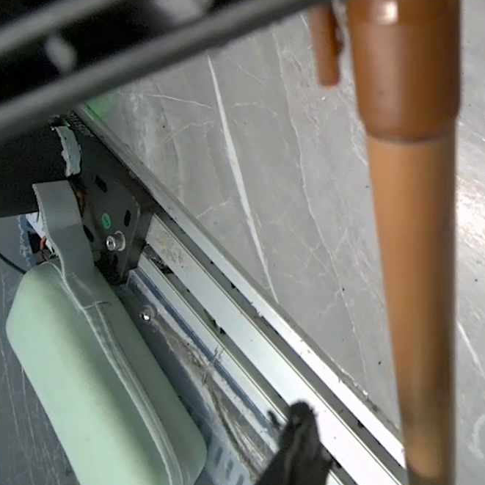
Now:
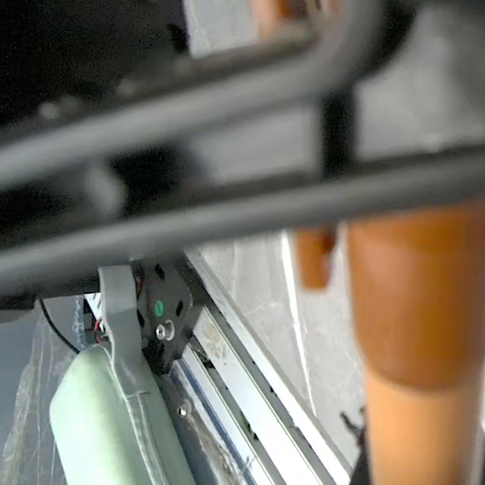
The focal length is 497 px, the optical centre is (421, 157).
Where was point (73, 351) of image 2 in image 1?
[21, 273]
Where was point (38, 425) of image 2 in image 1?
[1, 350]
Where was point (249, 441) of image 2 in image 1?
[215, 335]
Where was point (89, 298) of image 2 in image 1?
[31, 220]
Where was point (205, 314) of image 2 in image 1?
[156, 221]
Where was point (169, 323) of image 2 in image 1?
[118, 234]
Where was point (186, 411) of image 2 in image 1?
[148, 316]
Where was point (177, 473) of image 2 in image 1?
[148, 372]
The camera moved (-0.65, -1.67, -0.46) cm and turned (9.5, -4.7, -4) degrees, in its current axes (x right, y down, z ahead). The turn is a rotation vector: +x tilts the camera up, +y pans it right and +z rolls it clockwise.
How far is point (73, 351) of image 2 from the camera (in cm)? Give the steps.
In image 1: (21, 273)
Lens distortion: small, but non-square pixels can throw off triangulation
Depth by eye ≈ 43.2 cm
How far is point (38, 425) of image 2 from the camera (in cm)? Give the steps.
In image 1: (1, 350)
Lens distortion: small, but non-square pixels can throw off triangulation
Depth by eye ≈ 45.3 cm
